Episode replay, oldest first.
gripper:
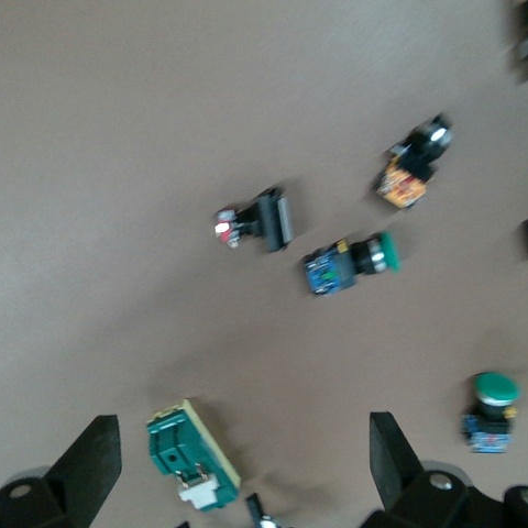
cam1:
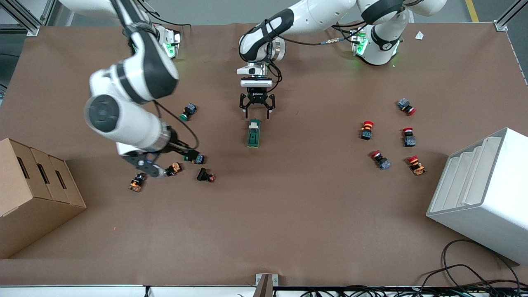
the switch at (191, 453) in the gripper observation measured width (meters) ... 0.058
